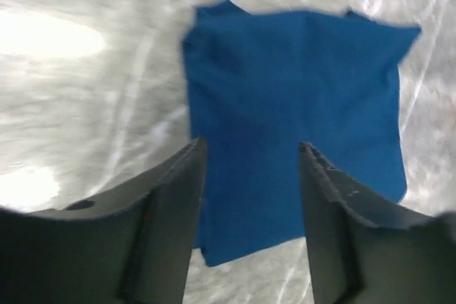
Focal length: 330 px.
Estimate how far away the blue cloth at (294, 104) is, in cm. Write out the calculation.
Actual size ≈ 20.2 cm
Edges: (283, 241), (303, 10)
Apparent size = sqrt((303 - 283)^2 + (241 - 10)^2) = 232 px
Depth = focal length * actual size / apparent size = 330 * 20.2 / 232 = 28.7 cm
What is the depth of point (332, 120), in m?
0.311
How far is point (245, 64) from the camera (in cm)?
26.2
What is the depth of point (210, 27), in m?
0.248
